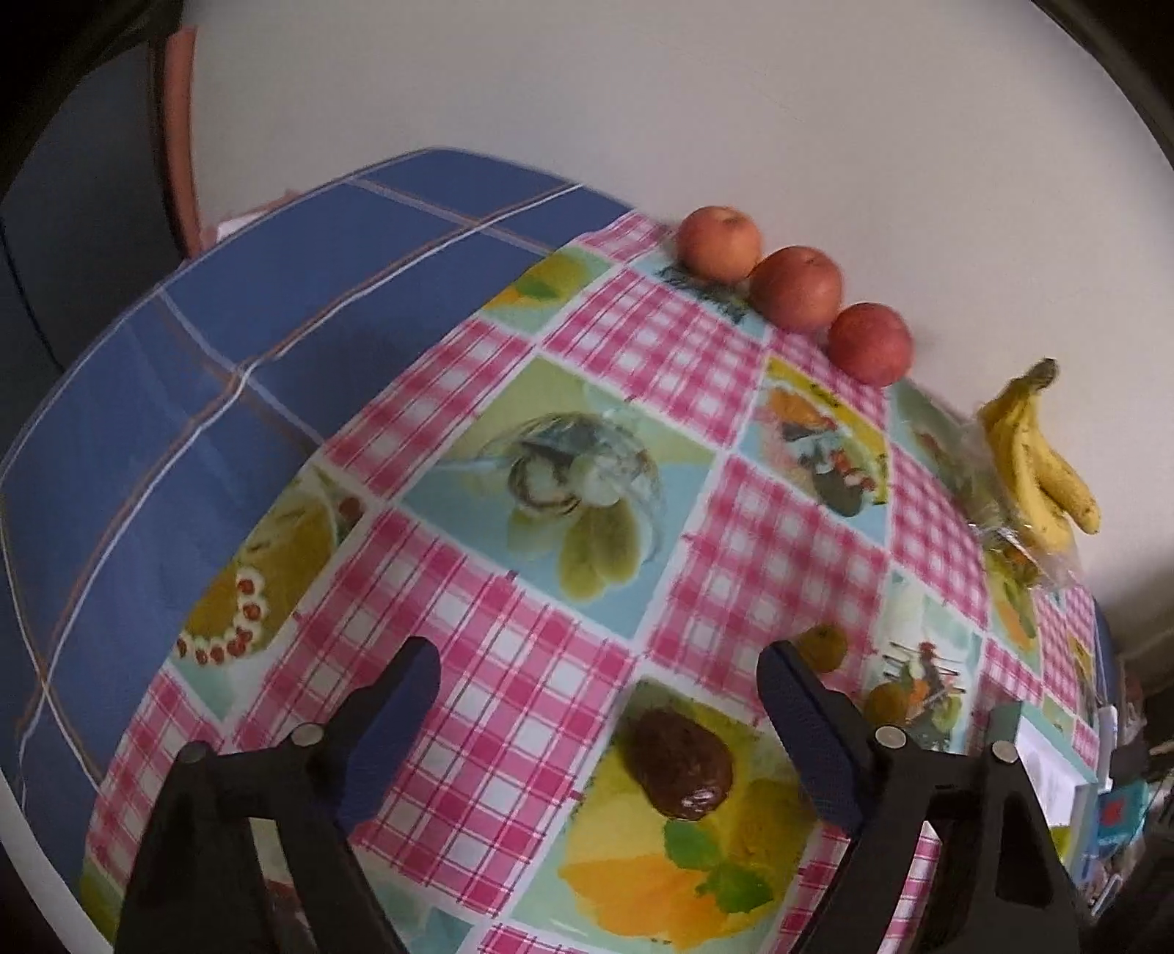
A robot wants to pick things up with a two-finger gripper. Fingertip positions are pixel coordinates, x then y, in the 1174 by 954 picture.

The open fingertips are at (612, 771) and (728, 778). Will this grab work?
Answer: Yes

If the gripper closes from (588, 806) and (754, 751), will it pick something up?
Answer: Yes

